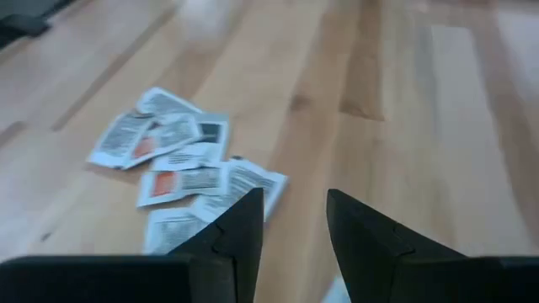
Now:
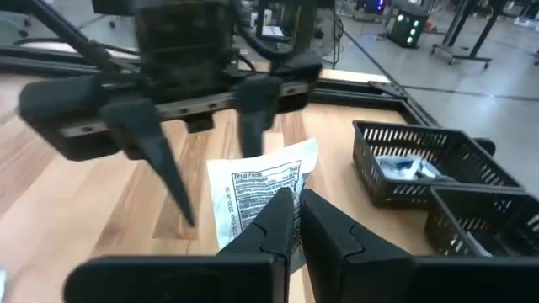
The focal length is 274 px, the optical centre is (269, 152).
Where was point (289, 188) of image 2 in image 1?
moved
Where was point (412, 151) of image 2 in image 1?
out of view
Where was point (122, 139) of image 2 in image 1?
moved
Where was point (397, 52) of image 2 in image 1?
out of view
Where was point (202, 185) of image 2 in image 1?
[381, 72]
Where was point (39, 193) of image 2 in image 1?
[231, 58]
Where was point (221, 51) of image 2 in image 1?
moved
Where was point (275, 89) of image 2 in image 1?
out of view
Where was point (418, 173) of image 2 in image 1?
out of view
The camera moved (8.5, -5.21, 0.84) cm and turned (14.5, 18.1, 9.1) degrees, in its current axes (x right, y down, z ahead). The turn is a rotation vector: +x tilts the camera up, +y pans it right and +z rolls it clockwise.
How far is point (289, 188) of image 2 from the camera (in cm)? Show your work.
Match in image 1: it moved, so can't triangulate
Estimated depth ≈ 10.7 cm
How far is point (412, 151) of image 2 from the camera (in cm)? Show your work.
Match in image 1: out of view, so can't triangulate
Estimated depth ≈ 36.7 cm
